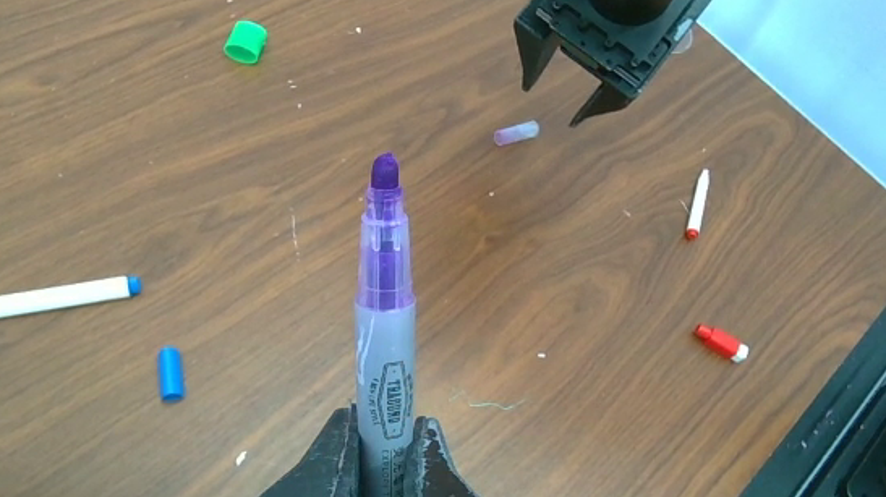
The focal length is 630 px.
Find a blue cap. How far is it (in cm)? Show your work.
Position in the image: (170, 373)
Endpoints: (169, 346), (172, 401)
Size in pixels = √((172 - 169)² + (401 - 346)²) = 55 px
Physical size ≈ 3.3 cm
Depth = focal length × physical size / size in pixels = 630 × 3.3 / 55 = 37.8 cm
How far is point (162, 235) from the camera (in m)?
0.420
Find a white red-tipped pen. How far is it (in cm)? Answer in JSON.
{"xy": [695, 203], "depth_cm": 54.5}
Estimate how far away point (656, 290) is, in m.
0.498
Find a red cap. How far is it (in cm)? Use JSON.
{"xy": [719, 344], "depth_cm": 47.7}
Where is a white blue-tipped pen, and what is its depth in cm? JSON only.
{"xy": [38, 300], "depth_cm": 37.6}
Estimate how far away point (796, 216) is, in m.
0.578
